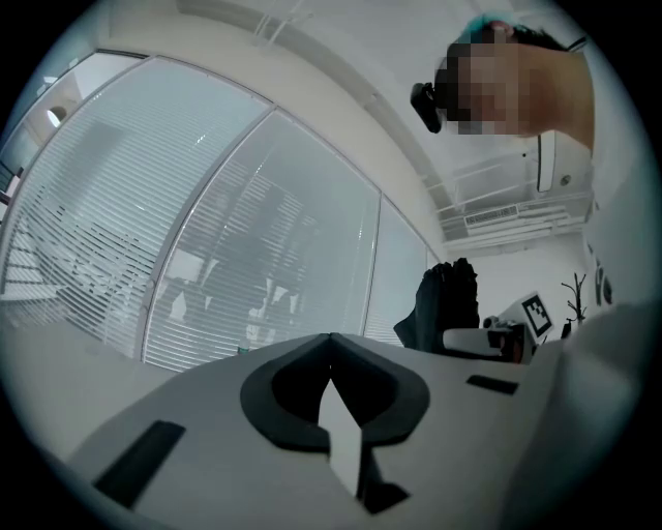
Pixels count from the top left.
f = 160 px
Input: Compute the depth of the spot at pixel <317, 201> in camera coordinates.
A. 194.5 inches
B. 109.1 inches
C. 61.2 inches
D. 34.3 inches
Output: D. 34.3 inches
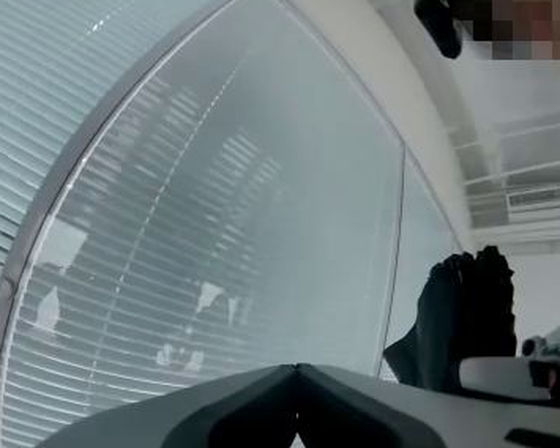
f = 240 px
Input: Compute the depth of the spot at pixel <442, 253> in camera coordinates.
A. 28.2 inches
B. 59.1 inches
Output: B. 59.1 inches
